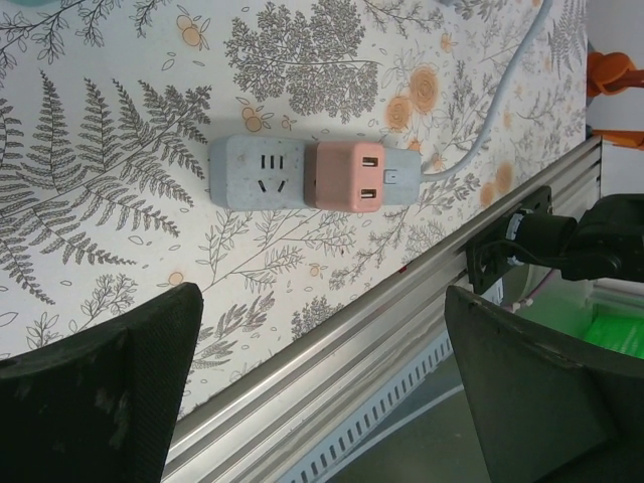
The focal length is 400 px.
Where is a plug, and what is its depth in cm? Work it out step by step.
Position in the image: (256, 170)
Endpoints: (209, 172), (303, 172)
Apparent span = 303 - 209 = 94 px
Actual span: about 5.7 cm
Depth = focal length * actual span / apparent span = 400 * 5.7 / 94 = 24.3 cm
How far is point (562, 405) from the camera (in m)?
0.07
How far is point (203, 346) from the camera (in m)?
0.26
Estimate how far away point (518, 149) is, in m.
0.48
